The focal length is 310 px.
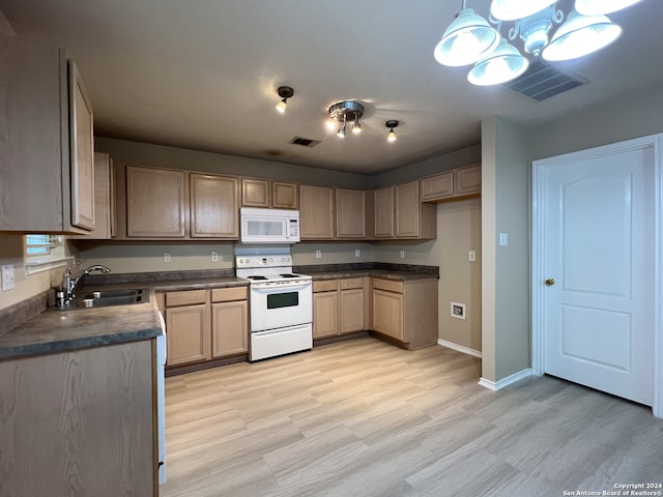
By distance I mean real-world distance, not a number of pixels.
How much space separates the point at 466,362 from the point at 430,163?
8.11 ft

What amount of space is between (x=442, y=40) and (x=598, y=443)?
2.52m

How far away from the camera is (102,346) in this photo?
1.35 m

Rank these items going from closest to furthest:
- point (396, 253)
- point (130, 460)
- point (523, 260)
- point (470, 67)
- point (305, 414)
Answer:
1. point (130, 460)
2. point (470, 67)
3. point (305, 414)
4. point (523, 260)
5. point (396, 253)

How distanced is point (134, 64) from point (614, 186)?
11.7ft

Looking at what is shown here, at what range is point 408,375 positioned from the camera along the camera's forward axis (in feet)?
9.96

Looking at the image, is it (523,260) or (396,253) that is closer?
(523,260)

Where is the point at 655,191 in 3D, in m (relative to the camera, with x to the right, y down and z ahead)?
(2.33, -0.41, 2.23)

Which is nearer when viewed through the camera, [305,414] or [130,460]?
[130,460]

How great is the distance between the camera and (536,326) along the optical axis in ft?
9.75

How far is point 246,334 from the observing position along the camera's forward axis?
11.1 ft

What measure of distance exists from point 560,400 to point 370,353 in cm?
181

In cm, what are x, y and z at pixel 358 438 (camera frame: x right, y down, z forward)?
(18, 127, 206)

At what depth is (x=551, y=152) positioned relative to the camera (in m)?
2.82

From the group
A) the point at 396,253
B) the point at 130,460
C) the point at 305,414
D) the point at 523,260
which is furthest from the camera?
the point at 396,253

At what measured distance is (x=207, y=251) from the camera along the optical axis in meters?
3.74

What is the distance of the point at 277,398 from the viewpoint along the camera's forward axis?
2.62m

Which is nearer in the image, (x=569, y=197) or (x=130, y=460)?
(x=130, y=460)

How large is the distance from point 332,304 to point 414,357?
1165 mm

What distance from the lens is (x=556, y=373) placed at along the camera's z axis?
2.90 m

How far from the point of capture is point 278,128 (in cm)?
295

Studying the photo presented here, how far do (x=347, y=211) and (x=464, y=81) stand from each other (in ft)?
8.11

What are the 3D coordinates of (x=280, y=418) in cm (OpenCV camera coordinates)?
(-38, 127, 230)
